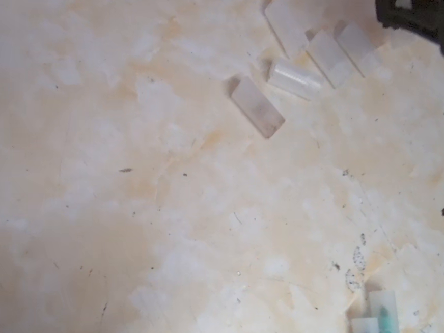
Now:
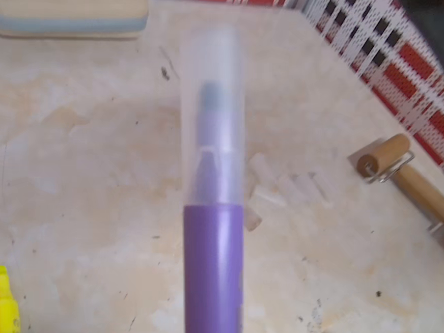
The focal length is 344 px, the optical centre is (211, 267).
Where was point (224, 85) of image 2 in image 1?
moved
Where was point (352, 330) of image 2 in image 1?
[405, 270]
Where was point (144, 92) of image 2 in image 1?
out of view
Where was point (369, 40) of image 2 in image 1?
out of view
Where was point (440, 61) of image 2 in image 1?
moved
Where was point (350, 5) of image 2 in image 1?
out of view
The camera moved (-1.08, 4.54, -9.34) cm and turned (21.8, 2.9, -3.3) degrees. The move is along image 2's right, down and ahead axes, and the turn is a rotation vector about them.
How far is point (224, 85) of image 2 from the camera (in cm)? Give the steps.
Match in image 1: it moved, so can't triangulate
Estimated depth ~ 7.2 cm
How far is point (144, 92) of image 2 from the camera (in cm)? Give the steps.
Match in image 1: out of view, so can't triangulate
Estimated depth ~ 37.8 cm
